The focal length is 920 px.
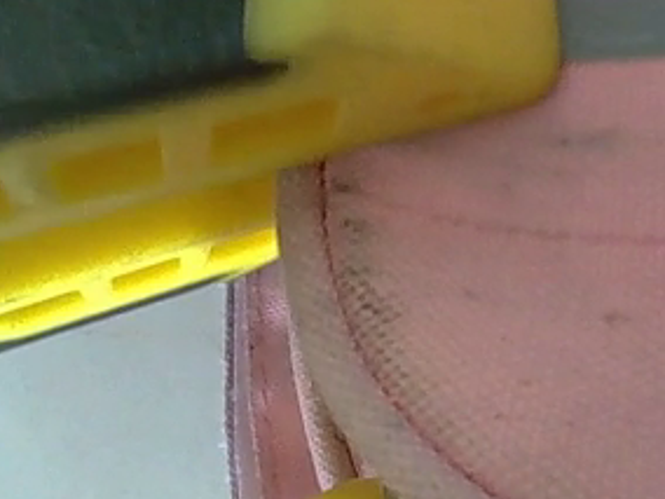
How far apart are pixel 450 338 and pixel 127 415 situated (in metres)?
0.158

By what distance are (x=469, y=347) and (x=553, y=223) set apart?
13mm

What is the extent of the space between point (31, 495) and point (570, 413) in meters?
0.185

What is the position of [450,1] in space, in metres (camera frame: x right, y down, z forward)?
(0.009, -0.019, 0.067)

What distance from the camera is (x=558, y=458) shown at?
0.070 meters

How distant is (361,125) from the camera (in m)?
0.073

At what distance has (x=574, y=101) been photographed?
0.263 ft

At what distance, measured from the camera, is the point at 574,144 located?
3.10 inches

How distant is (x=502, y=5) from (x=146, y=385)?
0.530ft

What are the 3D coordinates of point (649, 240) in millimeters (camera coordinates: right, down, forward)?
(26, -1, 74)

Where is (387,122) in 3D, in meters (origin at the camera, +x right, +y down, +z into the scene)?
(0.005, -0.010, 0.075)

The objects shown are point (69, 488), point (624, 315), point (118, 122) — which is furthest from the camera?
point (69, 488)

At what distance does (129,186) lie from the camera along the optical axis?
0.211ft

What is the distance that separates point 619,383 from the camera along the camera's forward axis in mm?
71

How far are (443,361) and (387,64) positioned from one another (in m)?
0.027

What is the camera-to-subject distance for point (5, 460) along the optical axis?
0.760 ft

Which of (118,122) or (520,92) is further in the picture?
(520,92)

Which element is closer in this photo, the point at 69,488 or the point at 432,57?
the point at 432,57

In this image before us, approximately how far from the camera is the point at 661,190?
0.245 ft

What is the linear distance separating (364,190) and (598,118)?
22 millimetres

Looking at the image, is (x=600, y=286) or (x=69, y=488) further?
(x=69, y=488)

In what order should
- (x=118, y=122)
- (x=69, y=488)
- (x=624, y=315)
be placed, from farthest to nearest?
(x=69, y=488), (x=624, y=315), (x=118, y=122)

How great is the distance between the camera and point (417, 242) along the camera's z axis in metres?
0.080
